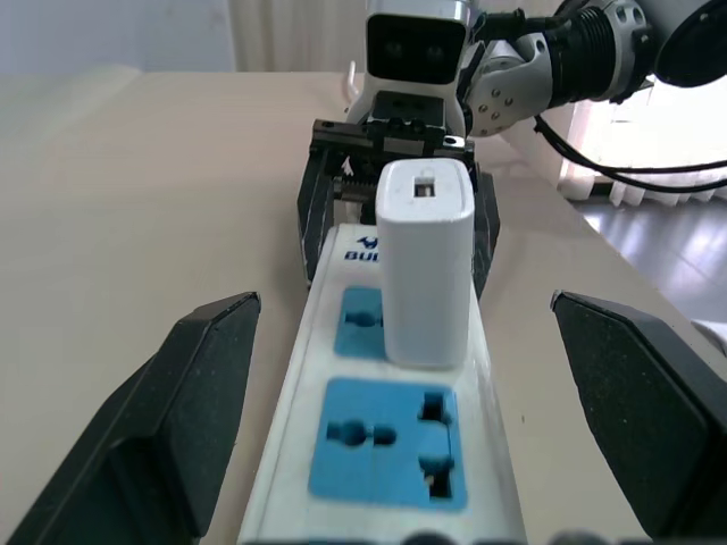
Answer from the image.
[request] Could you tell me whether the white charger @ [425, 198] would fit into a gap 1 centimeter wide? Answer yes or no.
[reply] no
